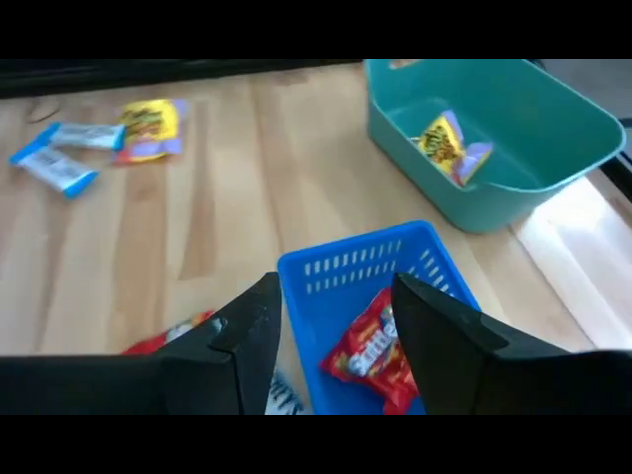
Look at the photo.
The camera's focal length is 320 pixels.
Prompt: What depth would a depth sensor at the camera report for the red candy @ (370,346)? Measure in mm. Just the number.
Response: 226

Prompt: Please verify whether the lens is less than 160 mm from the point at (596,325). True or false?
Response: False.

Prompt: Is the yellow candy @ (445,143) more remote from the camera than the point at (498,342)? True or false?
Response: True.

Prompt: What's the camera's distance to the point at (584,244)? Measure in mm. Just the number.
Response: 290

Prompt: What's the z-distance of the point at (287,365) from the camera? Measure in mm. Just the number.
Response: 229

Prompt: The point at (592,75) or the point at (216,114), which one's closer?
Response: point at (216,114)

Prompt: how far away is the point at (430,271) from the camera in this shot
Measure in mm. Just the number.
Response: 232

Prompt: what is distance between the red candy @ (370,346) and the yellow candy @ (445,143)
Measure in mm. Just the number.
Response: 211

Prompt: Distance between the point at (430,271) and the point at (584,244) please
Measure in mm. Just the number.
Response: 174

